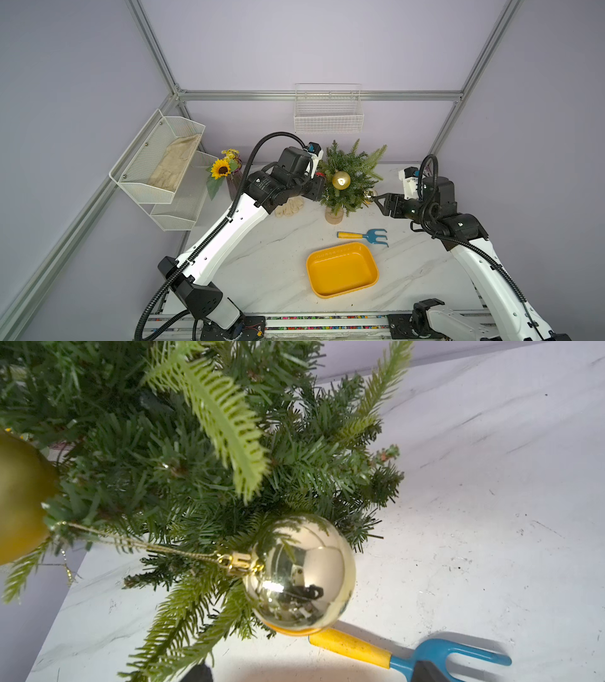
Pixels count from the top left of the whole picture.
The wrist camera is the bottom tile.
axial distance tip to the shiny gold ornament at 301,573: 0.046 metres
